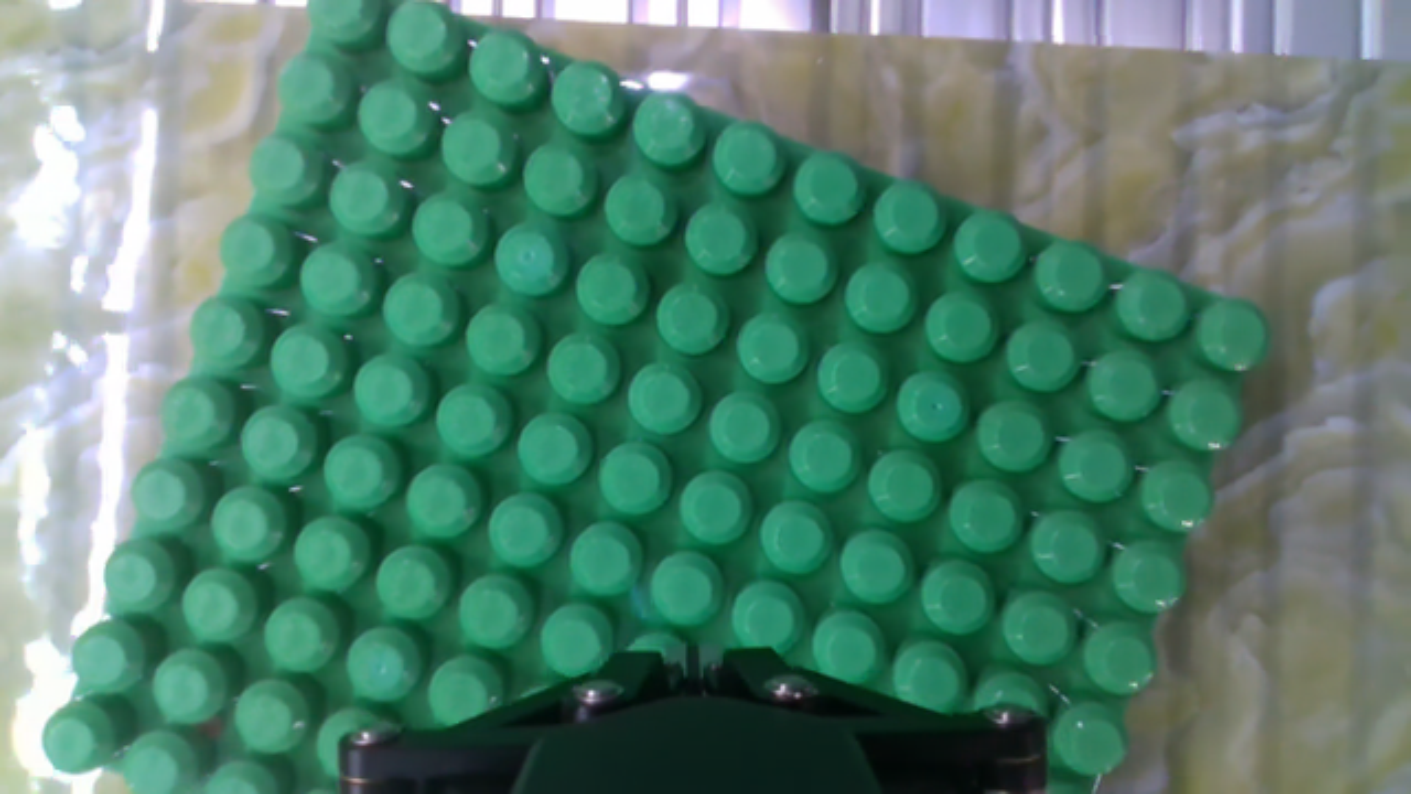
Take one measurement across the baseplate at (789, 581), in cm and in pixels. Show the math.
True span ~ 37.0 cm
Edge pixels: (192, 365), (1122, 702)
Span in pixels = sqrt((1122 - 192)**2 + (702 - 365)**2) = 989 px
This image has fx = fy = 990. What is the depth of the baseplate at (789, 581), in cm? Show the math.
Depth = focal length * true span / span in pixels = 990 * 37.0 / 989 = 37.0 cm
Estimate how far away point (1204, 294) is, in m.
0.381
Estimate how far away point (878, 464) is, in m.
0.369
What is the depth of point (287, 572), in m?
0.372
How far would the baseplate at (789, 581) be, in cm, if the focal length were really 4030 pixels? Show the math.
Depth = focal length * true span / span in pixels = 4030 * 37.0 / 989 = 150.8 cm
